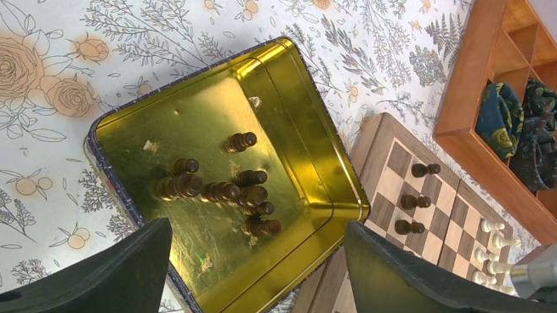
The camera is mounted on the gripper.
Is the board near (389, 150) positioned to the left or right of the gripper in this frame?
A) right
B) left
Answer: A
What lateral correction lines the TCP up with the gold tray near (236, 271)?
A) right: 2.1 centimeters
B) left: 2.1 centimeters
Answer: B
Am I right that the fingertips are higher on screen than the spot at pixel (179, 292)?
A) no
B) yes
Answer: B
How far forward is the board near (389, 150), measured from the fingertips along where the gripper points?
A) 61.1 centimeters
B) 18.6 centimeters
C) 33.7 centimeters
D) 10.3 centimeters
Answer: B
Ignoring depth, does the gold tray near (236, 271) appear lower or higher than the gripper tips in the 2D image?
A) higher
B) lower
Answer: B
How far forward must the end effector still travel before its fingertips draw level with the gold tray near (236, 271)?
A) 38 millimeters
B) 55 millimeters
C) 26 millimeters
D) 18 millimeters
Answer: B
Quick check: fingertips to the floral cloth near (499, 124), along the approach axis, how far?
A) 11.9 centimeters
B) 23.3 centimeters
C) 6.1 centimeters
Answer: B
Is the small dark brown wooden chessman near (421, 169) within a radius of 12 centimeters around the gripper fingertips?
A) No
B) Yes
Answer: A
